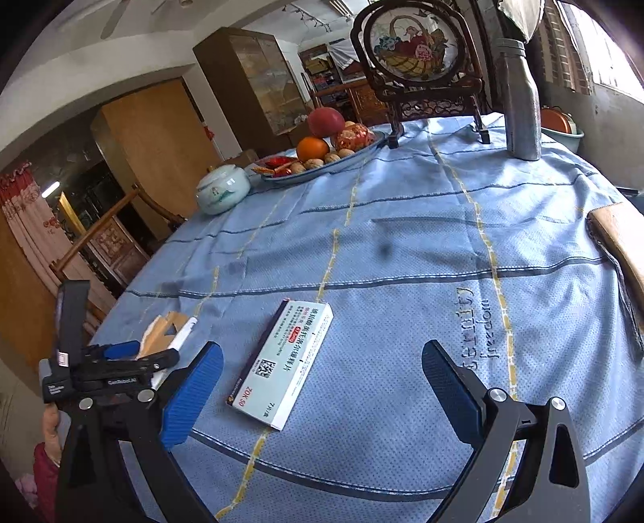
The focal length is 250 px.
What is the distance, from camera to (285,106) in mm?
2370

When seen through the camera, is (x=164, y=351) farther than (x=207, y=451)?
Yes

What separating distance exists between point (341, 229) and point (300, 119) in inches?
116.85

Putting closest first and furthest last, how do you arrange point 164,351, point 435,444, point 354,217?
point 435,444, point 164,351, point 354,217

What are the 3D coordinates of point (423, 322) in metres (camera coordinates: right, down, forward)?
(0.071, 0.035, 0.167)

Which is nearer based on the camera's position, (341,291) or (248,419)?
(248,419)

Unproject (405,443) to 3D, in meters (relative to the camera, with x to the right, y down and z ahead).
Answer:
(0.046, 0.096, 0.110)

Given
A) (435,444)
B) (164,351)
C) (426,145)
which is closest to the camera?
(435,444)

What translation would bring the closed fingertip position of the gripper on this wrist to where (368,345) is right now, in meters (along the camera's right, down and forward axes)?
(0.031, 0.014, 0.041)

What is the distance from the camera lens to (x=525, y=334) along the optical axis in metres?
0.123

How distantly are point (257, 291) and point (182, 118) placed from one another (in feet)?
8.465

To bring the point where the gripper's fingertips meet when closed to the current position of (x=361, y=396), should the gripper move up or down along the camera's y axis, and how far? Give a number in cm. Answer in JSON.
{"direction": "down", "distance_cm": 4.2}

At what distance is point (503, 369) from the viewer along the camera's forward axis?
116mm

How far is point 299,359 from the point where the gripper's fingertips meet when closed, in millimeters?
44

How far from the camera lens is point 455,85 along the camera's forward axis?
1.138ft

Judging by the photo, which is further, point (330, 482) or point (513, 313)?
point (513, 313)

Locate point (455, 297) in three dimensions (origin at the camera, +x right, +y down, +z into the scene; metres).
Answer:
(0.099, 0.018, 0.169)

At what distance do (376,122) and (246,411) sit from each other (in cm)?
126.4

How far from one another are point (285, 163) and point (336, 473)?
1.926 ft

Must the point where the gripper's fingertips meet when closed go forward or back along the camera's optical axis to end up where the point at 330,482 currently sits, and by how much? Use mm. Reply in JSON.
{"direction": "back", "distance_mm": 24}

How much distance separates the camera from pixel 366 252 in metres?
0.245

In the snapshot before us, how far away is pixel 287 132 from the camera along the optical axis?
2108 millimetres

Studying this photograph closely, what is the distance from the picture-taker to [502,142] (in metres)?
0.352

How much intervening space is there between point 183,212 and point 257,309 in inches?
85.28

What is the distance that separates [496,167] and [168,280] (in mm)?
568

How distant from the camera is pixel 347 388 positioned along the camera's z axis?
151 millimetres

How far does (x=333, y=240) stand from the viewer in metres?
0.277
